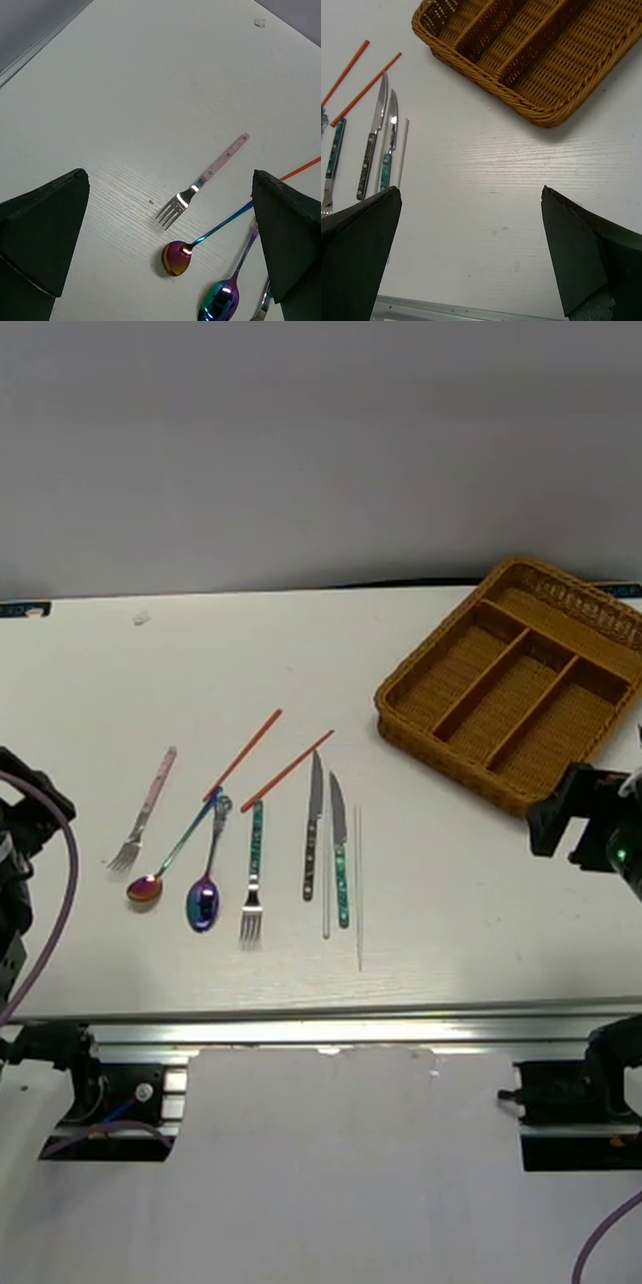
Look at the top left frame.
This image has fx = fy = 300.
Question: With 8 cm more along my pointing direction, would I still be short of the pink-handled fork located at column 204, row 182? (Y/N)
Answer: Y

